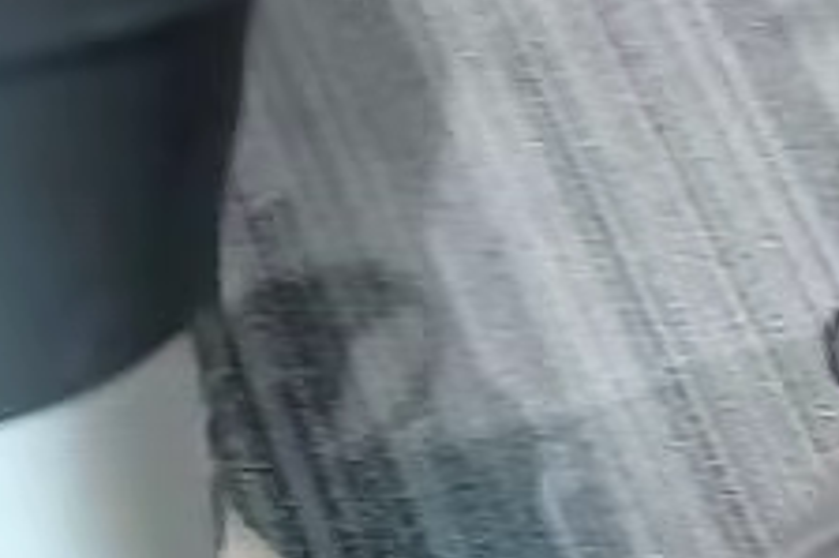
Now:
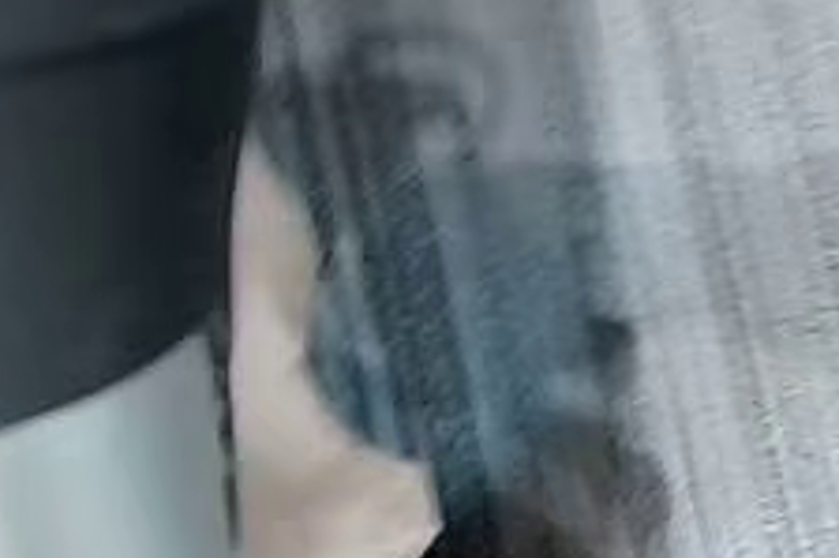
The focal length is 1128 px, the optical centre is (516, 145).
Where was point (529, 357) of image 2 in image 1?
out of view
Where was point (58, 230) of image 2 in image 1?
on the gripper
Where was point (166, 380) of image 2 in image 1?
on the gripper
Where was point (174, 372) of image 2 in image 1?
on the gripper
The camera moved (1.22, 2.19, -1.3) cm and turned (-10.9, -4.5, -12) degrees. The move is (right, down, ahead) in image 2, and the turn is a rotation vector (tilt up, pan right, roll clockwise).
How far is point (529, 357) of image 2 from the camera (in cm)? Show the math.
Same point in image 1: out of view, so can't triangulate
Estimated depth ~ 59.2 cm
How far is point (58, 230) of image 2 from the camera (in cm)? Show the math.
Same point in image 1: it moves with the camera, so can't triangulate
Estimated depth ~ 5.4 cm
